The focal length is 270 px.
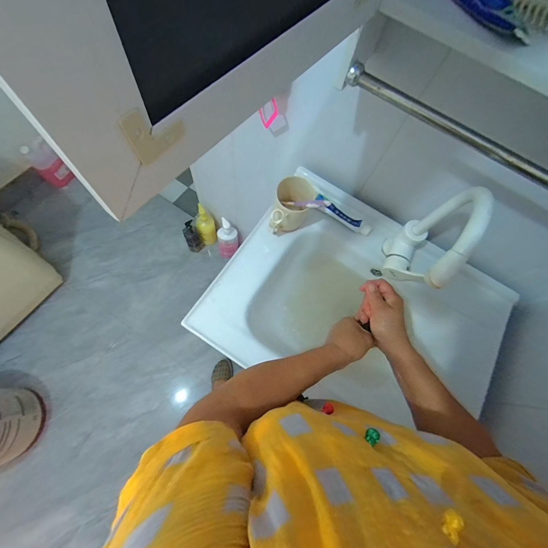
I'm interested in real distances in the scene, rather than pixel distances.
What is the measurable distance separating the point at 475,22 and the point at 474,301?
524mm

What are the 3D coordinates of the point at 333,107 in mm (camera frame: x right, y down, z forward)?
(122, -341, 562)

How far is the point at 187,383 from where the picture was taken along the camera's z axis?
3.902 feet

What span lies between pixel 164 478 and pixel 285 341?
0.45 meters

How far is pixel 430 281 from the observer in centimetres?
36.1

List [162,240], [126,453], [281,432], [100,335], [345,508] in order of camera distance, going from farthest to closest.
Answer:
[162,240], [100,335], [126,453], [281,432], [345,508]

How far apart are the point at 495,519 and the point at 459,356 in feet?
1.60

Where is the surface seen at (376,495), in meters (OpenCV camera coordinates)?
(0.072, 0.155, 0.192)

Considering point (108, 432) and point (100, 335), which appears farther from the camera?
point (100, 335)

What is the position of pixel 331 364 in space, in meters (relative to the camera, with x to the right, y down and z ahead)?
(0.084, 0.132, 0.401)

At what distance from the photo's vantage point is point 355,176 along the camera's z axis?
0.66m

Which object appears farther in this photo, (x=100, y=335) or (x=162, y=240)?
(x=162, y=240)

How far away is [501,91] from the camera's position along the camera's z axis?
32.9 cm

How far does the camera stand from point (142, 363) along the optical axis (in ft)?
3.92

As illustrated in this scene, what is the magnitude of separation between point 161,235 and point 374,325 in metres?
1.23

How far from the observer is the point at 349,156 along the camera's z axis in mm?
630

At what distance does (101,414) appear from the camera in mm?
1125

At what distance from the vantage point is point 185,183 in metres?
1.53

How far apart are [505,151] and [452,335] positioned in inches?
16.09

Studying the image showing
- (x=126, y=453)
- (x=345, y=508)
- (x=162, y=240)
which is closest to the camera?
(x=345, y=508)

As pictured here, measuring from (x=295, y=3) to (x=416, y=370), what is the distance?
19.81 inches

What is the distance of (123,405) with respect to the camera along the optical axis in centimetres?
113.8
